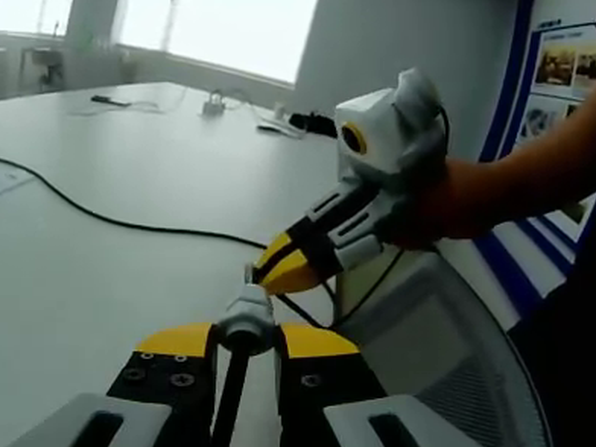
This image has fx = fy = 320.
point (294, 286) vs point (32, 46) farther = Point (32, 46)
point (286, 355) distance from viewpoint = 9.3 centimetres
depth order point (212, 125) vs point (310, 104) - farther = Point (310, 104)
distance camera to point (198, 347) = 9.3 centimetres
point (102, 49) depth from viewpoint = 233.1 centimetres
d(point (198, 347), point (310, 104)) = 241.7 centimetres
